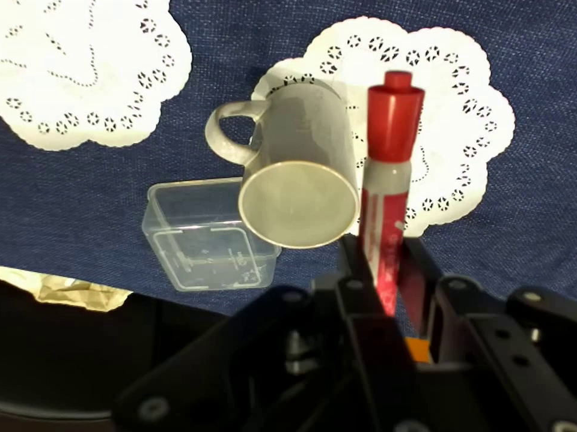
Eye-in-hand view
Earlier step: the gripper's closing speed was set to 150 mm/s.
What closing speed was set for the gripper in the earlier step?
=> 150 mm/s
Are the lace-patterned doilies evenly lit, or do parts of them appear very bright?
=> Parts of the doilies appear very bright, almost washed out.
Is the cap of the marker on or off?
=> The cap of the marker is on.
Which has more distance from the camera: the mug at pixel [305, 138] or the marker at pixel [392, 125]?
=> The mug
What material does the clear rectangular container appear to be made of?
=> Transparent plastic
